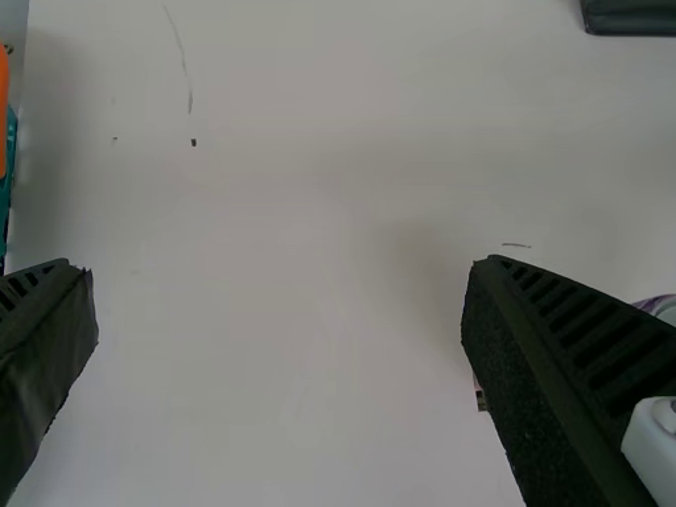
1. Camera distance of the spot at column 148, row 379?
approx. 33.1 cm
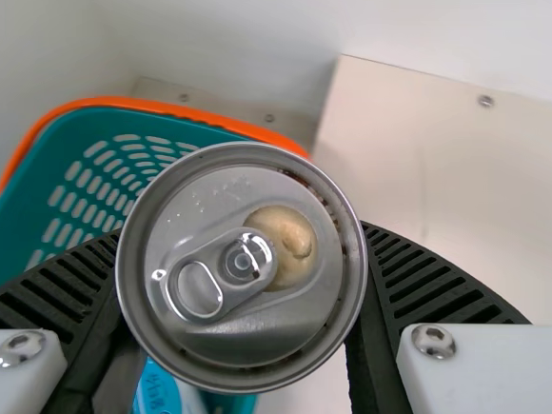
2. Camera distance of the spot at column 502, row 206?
approx. 36.9 cm
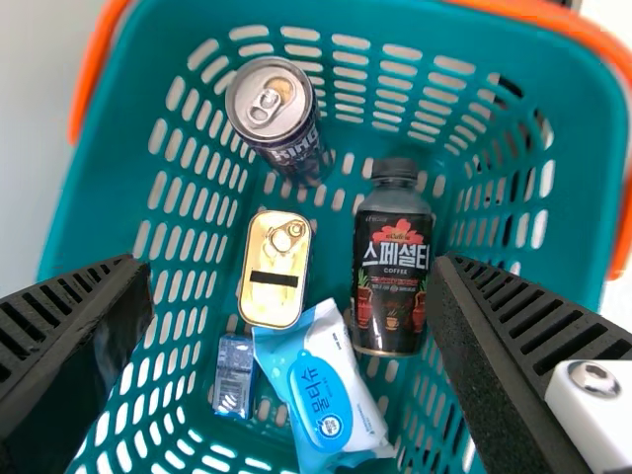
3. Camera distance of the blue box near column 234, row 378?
approx. 35.6 cm
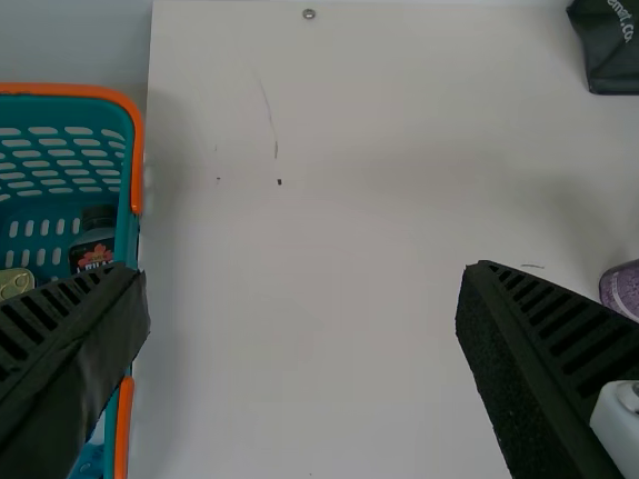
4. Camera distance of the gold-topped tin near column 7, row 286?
approx. 45.8 cm
